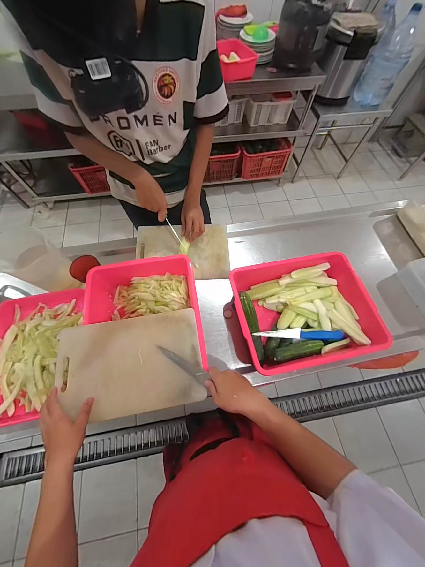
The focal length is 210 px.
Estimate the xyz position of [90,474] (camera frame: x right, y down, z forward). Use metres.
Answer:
(-0.682, 1.069, 1.164)

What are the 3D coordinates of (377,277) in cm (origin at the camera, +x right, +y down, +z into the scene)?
(63.1, -2.3, 79.4)

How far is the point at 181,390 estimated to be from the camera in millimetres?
497

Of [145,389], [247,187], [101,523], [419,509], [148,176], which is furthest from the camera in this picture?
[247,187]

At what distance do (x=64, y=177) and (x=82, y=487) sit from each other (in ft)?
7.716

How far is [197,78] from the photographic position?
539 mm

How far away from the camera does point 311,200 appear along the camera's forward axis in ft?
6.826

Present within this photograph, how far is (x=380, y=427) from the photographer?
4.391 feet

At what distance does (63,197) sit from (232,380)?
2311mm

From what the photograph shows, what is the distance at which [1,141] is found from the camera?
69.57 inches

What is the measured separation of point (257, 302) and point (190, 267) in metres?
0.269

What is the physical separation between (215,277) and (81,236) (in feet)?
5.427

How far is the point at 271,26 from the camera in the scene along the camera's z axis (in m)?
1.310

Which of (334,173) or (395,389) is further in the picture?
(334,173)

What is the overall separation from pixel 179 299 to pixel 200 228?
0.281 meters

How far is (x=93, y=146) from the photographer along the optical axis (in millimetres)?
621

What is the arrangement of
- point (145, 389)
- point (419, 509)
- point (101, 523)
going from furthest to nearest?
point (419, 509) > point (101, 523) > point (145, 389)

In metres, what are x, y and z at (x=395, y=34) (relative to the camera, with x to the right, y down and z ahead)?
(1.191, -1.616, 1.353)

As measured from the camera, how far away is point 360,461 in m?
1.312

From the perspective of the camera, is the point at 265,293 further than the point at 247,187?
No

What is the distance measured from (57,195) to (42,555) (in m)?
2.357

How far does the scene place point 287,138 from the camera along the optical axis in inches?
68.44

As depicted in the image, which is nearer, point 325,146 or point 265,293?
point 265,293
